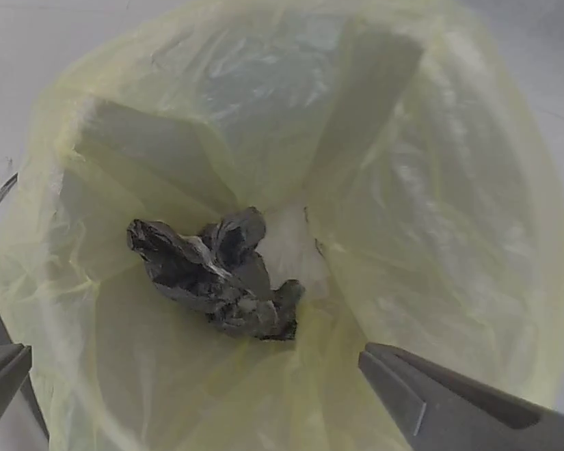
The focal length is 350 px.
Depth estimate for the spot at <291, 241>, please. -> From the viewpoint of this photo, the spot at <291, 241> is 363 mm away.
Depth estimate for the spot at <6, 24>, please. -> From the viewpoint of this photo, the spot at <6, 24> is 437 mm away.
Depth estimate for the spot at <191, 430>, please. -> From the viewpoint of this photo, the spot at <191, 430> is 162 mm away.
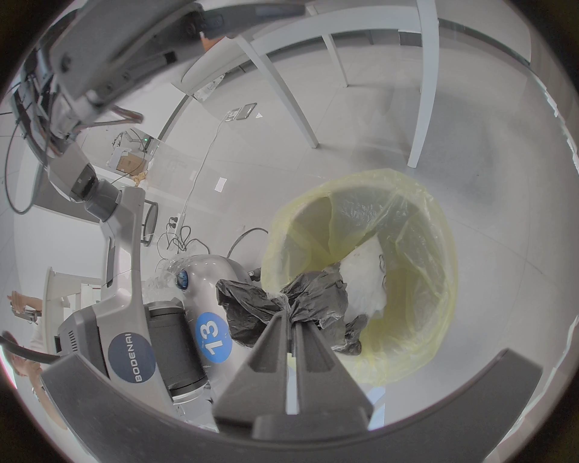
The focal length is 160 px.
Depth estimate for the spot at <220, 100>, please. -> From the viewpoint of this photo, the spot at <220, 100> is 1177 mm away.
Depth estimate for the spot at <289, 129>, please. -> From the viewpoint of this photo, the spot at <289, 129> is 608 mm away.
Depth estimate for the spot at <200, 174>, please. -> From the viewpoint of this photo, the spot at <200, 174> is 920 mm away.
